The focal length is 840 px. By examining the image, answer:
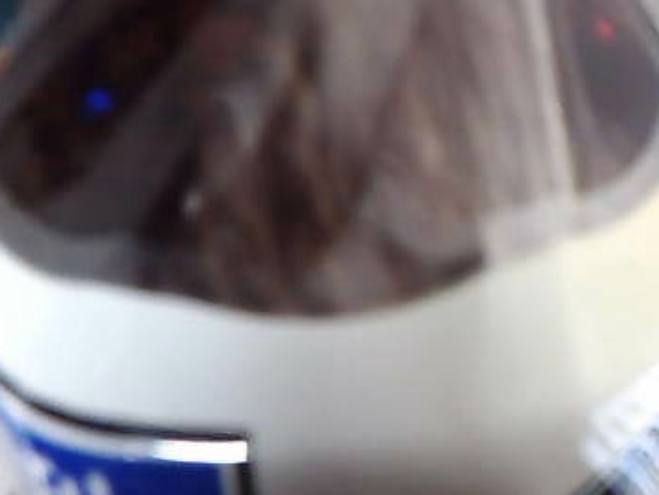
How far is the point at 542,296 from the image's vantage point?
0.234 m

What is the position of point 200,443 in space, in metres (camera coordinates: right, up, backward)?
(-0.018, -0.028, -0.119)

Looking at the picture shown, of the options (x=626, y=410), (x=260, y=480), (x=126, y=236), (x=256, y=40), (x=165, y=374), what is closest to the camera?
(x=260, y=480)

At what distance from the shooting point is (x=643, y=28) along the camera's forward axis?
0.262 meters

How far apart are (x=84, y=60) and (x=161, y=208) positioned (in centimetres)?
4.7

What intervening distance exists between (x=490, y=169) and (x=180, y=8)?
92 mm

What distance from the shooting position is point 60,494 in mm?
108

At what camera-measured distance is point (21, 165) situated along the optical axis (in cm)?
18.5

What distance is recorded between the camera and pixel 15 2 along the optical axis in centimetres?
19.4

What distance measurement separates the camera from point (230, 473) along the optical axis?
0.104 metres

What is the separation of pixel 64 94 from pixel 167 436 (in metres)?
0.103

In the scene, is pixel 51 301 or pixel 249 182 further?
pixel 249 182

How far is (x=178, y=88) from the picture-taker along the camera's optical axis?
0.199 meters

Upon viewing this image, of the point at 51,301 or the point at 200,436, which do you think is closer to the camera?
the point at 200,436

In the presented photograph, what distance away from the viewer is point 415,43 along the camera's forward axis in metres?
0.229

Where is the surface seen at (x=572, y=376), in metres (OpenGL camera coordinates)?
(0.069, -0.036, -0.236)

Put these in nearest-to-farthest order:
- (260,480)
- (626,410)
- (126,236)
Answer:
(260,480) < (126,236) < (626,410)

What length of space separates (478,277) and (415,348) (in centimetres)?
4.5

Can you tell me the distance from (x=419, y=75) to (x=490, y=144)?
0.090ft

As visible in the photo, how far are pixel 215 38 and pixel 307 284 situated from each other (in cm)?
7.2

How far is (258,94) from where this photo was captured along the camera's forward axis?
0.206 metres

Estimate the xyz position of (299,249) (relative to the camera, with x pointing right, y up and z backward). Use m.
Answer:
(-0.006, 0.000, -0.182)

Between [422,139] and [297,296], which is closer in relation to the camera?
[297,296]
